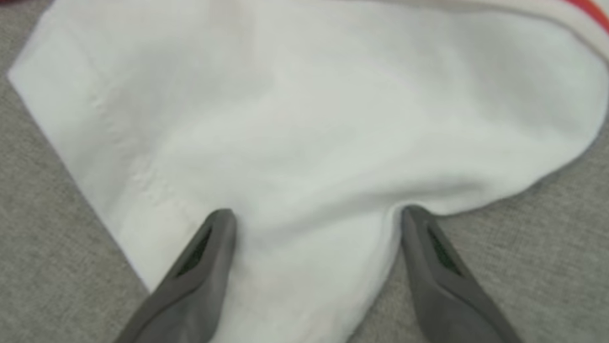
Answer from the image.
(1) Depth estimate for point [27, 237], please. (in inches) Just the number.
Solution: 3.8
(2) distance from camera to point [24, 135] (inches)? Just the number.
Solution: 4.3
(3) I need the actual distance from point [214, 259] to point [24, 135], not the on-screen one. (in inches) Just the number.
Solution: 2.7
